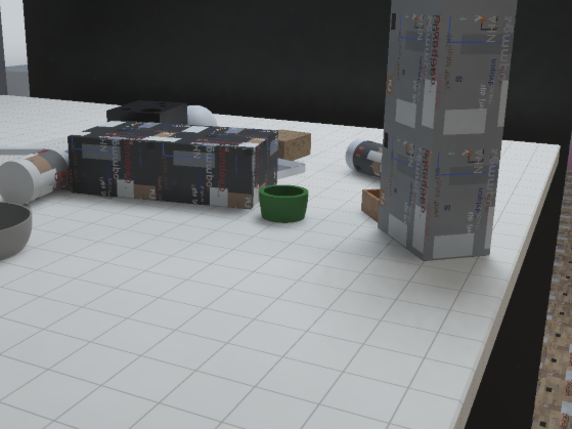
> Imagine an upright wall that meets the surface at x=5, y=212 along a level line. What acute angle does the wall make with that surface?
7 deg
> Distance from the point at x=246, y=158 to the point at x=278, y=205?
68 mm
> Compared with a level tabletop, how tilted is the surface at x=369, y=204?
90 deg
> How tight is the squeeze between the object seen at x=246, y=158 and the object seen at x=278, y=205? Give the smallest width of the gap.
14 mm
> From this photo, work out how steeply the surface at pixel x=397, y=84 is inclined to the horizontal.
90 deg
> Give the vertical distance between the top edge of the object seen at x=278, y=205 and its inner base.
23 mm
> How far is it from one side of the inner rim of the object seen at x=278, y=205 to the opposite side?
41 mm
